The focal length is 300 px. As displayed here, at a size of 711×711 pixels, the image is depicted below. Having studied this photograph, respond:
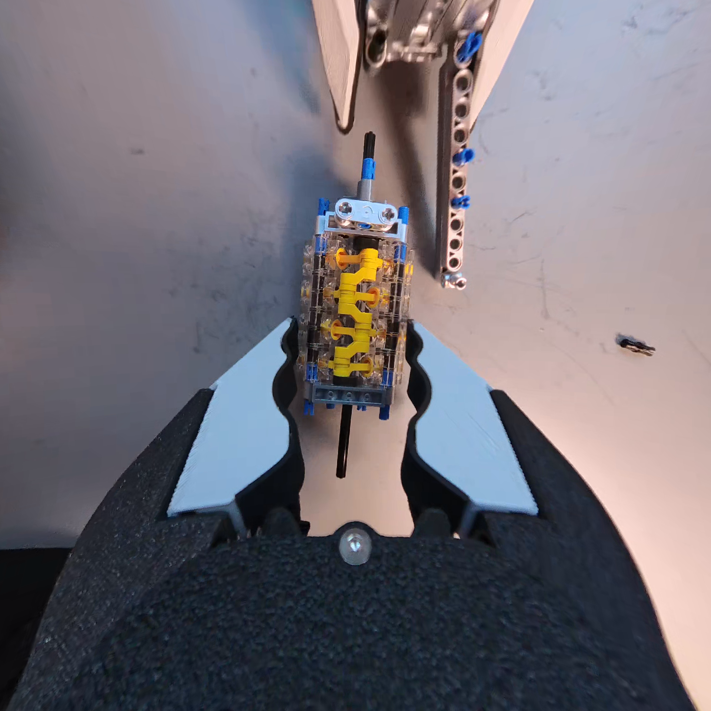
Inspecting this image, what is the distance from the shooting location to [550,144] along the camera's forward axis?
15.0cm

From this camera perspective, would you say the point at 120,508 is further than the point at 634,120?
No

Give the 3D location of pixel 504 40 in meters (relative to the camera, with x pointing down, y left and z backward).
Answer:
(-0.112, -0.053, -0.105)

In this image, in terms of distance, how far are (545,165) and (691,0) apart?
0.103 meters

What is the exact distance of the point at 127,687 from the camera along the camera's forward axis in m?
0.038

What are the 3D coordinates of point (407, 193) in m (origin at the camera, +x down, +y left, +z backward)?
(-0.082, -0.026, -0.151)

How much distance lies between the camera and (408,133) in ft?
0.486

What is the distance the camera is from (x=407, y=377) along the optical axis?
0.159m

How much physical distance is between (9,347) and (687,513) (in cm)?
37.6

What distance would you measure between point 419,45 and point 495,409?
0.132 metres

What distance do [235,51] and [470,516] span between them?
0.695 feet

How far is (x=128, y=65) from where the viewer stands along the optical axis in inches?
5.56

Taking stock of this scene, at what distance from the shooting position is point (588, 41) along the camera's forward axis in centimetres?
14.7

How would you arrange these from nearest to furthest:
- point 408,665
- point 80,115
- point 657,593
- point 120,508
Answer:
point 408,665
point 120,508
point 80,115
point 657,593

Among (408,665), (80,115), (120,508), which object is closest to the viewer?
(408,665)

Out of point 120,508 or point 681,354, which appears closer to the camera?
point 120,508

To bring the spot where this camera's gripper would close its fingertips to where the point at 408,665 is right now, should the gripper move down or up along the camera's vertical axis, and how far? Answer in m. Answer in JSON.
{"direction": "down", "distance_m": 0.056}

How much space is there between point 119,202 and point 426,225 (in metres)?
0.152

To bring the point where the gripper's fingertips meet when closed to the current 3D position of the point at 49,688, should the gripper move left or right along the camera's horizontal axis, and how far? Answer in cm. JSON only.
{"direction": "left", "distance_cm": 4.1}

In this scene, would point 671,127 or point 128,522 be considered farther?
point 671,127

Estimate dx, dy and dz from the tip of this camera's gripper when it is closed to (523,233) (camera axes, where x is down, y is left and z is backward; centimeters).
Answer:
(-4.8, -8.7, -0.1)

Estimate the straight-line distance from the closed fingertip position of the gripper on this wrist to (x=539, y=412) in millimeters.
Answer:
111

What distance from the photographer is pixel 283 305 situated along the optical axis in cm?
15.4

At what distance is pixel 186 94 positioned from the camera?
143 mm

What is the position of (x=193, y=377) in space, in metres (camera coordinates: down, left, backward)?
(0.011, 0.084, -0.155)

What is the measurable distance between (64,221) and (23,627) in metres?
0.196

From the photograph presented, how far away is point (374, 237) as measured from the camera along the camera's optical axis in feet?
0.427
